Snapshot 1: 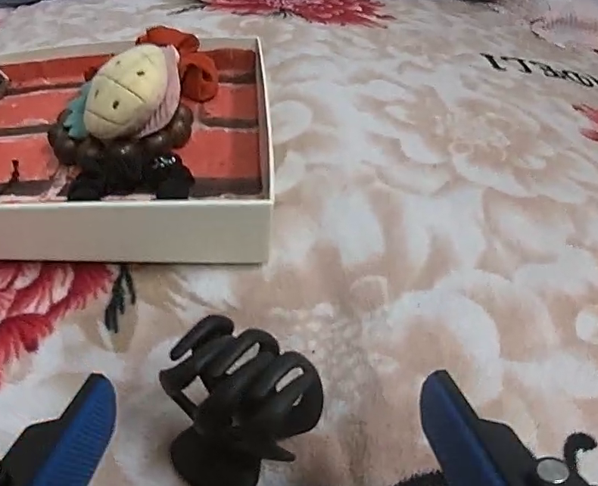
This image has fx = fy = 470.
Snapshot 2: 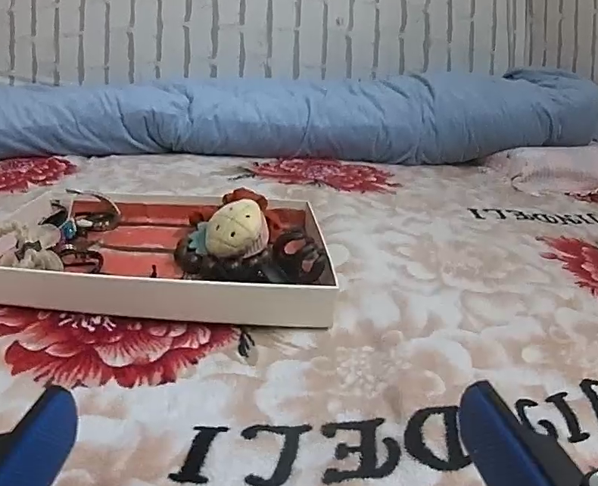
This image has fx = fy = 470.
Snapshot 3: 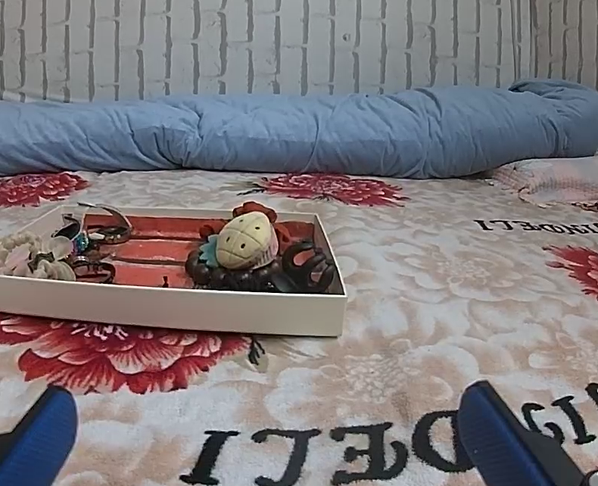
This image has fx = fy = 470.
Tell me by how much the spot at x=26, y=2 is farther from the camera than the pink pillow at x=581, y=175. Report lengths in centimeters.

27.3 cm

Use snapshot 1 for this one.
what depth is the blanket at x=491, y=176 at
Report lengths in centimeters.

28.0 cm

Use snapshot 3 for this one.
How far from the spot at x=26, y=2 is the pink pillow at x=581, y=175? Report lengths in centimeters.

161.2 cm

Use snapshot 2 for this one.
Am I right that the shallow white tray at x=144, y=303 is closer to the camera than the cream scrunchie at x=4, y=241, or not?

yes

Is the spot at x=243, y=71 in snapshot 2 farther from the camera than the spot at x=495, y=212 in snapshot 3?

yes

